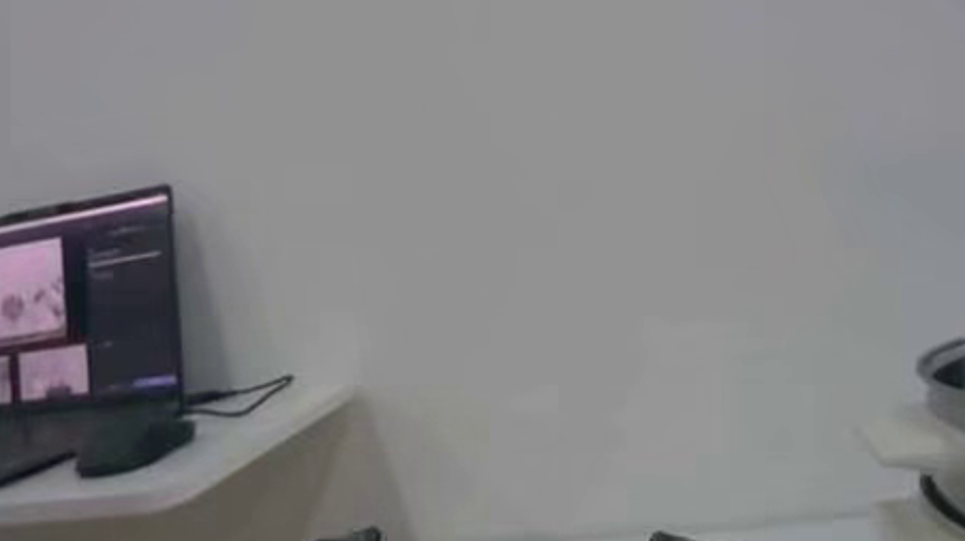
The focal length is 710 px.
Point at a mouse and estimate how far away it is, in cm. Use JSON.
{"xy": [133, 441], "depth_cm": 55.5}
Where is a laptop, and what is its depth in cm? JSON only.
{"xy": [52, 298], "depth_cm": 82.7}
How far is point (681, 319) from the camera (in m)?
0.74
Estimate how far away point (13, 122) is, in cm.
86.4
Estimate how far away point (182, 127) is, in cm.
82.0
